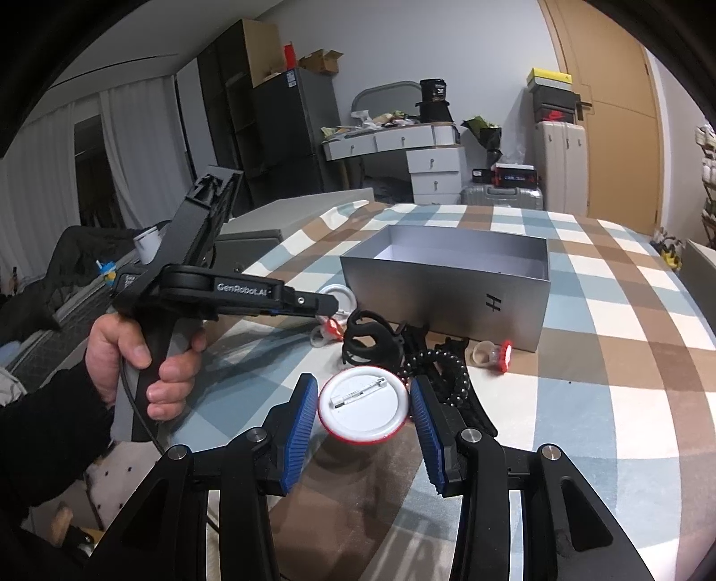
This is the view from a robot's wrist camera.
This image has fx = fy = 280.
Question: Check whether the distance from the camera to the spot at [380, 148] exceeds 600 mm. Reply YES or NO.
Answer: YES

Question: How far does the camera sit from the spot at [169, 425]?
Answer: 186 mm

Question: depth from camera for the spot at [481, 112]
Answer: 1513 mm

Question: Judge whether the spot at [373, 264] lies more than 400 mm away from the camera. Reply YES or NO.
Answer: NO

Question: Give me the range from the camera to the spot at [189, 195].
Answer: 151 mm

